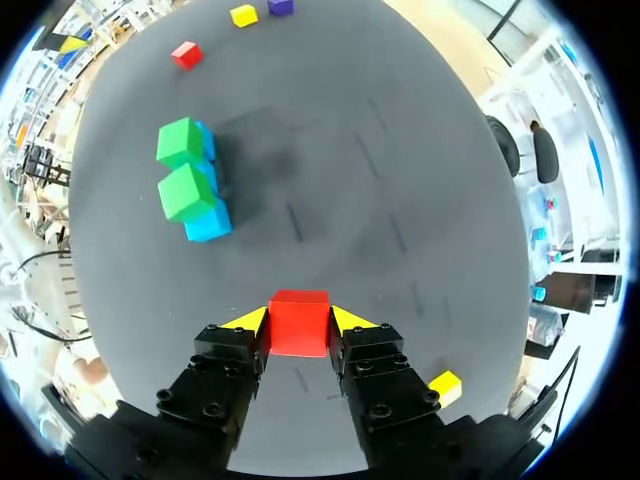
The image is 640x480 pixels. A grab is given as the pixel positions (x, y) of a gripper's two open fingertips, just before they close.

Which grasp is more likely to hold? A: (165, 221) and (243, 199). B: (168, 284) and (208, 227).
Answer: A

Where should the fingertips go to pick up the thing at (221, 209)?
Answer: [[175, 235], [225, 175]]

